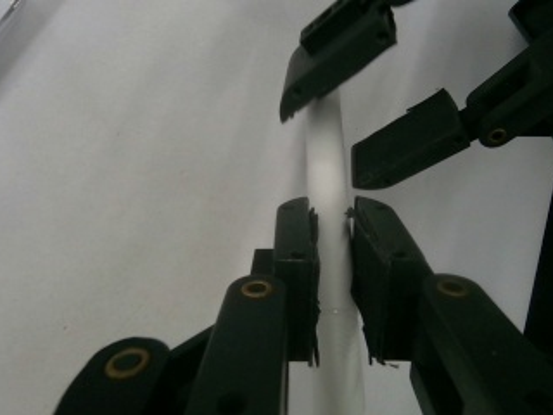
Input: In terms of distance to the camera, which is greater: the surface at x=457, y=251 or the surface at x=465, y=37?
Output: The surface at x=465, y=37
Input: Work out how far the surface at x=464, y=222 is from the camera's viewpoint.
Output: Approx. 0.177 m
Input: From where the camera is, is the surface at x=123, y=125 the more distant one compared to the surface at x=341, y=38? Write 1 for yes and 0 for no.
Output: 1
Input: Along the viewing direction, how far away is the surface at x=56, y=175?
Output: Approx. 0.166 m
Input: Range to the surface at x=358, y=26?
Output: Approx. 0.096 m
